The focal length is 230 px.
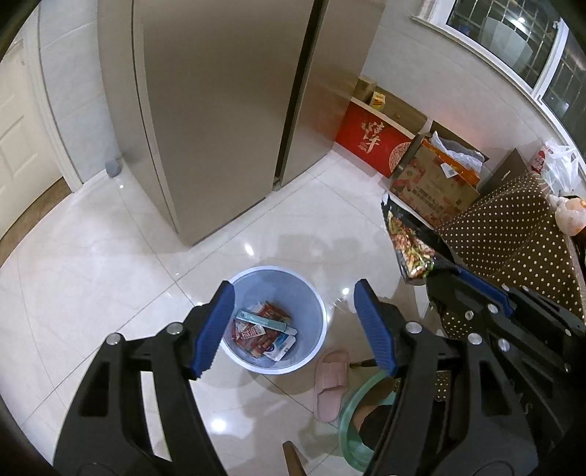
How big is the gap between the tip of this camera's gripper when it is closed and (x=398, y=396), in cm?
8.9

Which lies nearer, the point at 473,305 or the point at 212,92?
the point at 473,305

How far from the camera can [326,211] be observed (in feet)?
3.268

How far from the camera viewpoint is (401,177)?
108.8 centimetres

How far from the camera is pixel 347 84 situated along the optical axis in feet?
2.684

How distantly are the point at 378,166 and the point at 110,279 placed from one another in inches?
56.26

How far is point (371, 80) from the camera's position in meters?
1.065

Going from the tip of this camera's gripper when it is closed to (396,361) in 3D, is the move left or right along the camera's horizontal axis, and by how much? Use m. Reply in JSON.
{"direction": "right", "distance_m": 0.035}

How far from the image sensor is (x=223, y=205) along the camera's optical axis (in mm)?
740

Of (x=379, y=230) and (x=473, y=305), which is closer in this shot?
(x=473, y=305)

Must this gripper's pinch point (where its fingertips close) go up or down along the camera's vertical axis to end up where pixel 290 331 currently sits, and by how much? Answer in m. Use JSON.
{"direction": "down", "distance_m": 0.278}

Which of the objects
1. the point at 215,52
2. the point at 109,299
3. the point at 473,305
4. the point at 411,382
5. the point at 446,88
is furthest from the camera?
the point at 446,88

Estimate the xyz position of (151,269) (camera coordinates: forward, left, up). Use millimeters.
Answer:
(681, 509, -151)

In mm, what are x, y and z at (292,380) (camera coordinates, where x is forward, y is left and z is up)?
(593, 6, -480)

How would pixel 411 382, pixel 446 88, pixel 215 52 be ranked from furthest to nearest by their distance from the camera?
1. pixel 446 88
2. pixel 215 52
3. pixel 411 382

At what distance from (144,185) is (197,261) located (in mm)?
395

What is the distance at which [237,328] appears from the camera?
24.27 inches

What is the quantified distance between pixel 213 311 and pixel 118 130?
1.007 m

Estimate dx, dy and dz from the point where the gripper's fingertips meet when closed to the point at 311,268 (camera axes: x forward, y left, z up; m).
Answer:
(0.698, -0.063, -0.119)

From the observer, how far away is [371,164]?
124.9 cm

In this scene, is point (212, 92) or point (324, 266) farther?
point (324, 266)

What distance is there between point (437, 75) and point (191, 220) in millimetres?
1376

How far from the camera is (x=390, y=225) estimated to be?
11.6 centimetres

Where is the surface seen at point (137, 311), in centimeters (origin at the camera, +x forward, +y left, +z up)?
(58.9, 53.1, -28.5)

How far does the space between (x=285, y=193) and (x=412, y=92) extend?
957 mm

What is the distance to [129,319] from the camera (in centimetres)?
56.6

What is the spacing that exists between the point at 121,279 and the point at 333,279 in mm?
797
